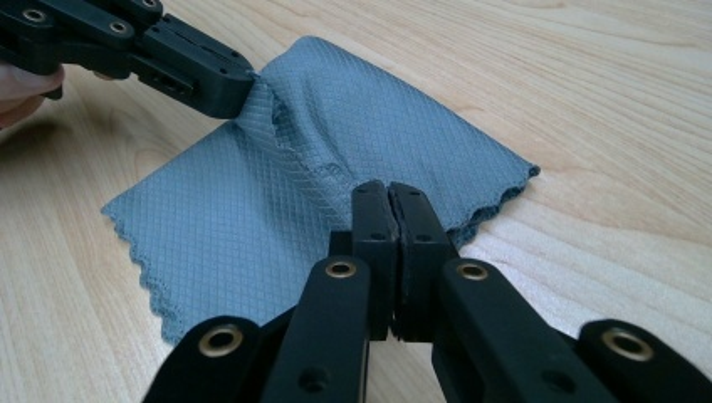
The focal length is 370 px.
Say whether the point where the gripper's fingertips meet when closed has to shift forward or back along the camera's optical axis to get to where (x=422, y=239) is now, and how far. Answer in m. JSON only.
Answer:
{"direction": "back", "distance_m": 0.038}

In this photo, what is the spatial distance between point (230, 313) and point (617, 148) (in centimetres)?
15.9

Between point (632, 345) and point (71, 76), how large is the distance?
12.11 inches

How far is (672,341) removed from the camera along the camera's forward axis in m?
0.105

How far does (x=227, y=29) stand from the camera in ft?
0.791

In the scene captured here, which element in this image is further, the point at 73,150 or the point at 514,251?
the point at 73,150

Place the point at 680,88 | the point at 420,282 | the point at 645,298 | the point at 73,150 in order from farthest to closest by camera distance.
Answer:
1. the point at 73,150
2. the point at 680,88
3. the point at 645,298
4. the point at 420,282

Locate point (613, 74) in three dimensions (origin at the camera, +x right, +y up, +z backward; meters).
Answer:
(0.120, 0.059, -0.168)

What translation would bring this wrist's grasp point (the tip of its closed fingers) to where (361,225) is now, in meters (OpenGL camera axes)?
(-0.007, 0.001, 0.034)

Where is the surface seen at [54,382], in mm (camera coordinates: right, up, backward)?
(-103, -62, -125)

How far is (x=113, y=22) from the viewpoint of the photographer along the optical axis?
0.417 feet

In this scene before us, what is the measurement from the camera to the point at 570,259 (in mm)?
123

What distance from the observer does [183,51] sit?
0.135m

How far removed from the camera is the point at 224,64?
5.59 inches

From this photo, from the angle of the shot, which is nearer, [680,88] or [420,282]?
[420,282]

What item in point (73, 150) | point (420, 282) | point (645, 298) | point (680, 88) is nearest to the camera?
point (420, 282)

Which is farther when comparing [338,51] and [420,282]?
[338,51]

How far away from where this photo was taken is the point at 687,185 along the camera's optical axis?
0.132 m

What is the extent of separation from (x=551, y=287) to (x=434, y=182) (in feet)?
0.168

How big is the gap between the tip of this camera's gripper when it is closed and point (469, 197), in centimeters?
3.1

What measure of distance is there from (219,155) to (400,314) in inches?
4.84

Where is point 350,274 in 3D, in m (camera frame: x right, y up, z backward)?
(-0.001, -0.014, -0.067)

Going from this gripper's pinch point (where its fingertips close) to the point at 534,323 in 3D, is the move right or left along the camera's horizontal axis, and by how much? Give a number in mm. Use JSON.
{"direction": "right", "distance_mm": 18}

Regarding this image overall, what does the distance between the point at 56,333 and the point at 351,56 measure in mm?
162

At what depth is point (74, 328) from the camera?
5.31 inches

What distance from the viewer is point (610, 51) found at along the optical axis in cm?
17.7

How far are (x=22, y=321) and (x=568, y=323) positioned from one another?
0.196 meters
